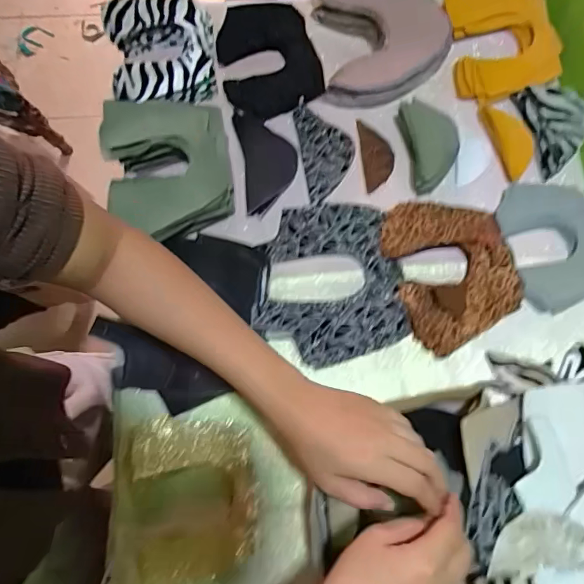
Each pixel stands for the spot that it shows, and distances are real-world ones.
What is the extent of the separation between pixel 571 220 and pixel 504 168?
0.340 feet

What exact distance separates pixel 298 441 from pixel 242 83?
49.1cm

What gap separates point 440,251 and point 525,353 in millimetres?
156

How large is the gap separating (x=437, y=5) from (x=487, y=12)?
0.07m

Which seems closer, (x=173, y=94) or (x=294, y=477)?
(x=294, y=477)

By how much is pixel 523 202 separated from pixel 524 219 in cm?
2.2

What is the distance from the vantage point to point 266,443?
518 mm

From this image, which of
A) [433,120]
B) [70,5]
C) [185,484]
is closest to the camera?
[185,484]

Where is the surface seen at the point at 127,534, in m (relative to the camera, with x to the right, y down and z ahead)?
(-0.171, 0.253, 0.488)

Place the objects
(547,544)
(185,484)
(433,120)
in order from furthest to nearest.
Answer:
(433,120)
(185,484)
(547,544)

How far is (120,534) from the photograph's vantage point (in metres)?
0.49

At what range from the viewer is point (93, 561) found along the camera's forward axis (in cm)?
63.4

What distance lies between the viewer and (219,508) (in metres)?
0.49

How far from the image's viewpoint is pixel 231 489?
493 mm

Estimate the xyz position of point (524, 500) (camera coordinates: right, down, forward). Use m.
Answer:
(0.215, 0.192, 0.433)

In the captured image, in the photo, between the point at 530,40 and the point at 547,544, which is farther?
the point at 530,40

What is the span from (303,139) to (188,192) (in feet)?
0.59

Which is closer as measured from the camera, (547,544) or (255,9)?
(547,544)

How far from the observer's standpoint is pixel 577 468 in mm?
438

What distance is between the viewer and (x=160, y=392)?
0.53 meters

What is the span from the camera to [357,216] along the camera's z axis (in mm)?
581

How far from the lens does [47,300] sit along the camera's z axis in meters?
1.19

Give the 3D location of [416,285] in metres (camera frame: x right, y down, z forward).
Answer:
(0.147, -0.007, 0.555)
